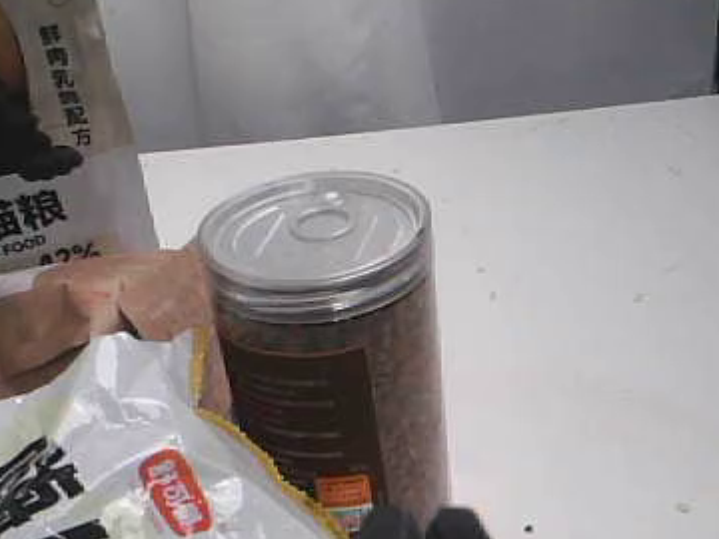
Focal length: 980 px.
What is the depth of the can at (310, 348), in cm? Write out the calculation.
Physical size ≈ 6.4 cm
Edge pixels: (224, 354), (435, 340)
Size in the image = √((435 - 224)² + (354 - 340)²) = 211 px
Depth = focal length · physical size / size in the image = 980 · 6.4 / 211 = 29.7 cm
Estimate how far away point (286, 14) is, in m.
0.763
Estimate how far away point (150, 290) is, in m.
0.320
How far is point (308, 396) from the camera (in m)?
0.286
